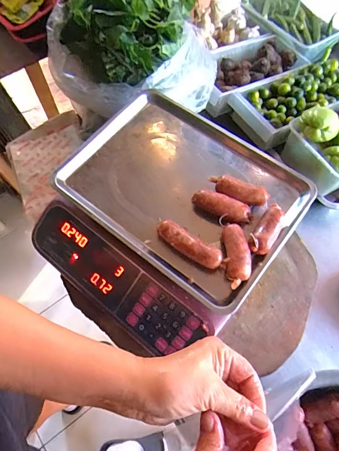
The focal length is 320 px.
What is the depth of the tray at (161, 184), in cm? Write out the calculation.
Opposite edges: (100, 127), (275, 258)
Physical span ≈ 32.8 cm
Span in the image = √((275 - 100)² + (258 - 127)²) = 219 px
Distance from the camera = focal length · physical span / span in the image = 320 · 32.8 / 219 = 47.9 cm
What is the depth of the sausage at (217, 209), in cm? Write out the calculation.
Opposite edges: (193, 194), (249, 219)
Physical span ≈ 8.4 cm
Span in the image = √((249 - 193)² + (219 - 194)²) = 61 px
Distance from the camera = focal length · physical span / span in the image = 320 · 8.4 / 61 = 44.1 cm
